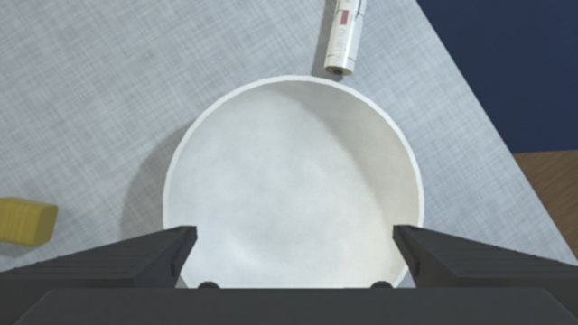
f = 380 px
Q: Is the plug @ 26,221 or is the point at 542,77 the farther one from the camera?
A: That's the point at 542,77.
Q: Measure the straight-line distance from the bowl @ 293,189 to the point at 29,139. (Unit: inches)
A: Approximately 7.2 inches.
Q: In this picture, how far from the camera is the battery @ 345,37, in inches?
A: Somewhere near 10.2 inches.
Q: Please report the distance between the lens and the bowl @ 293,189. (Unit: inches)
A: The depth is 10.7 inches.
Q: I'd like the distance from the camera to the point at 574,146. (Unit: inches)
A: Its depth is about 27.5 inches.
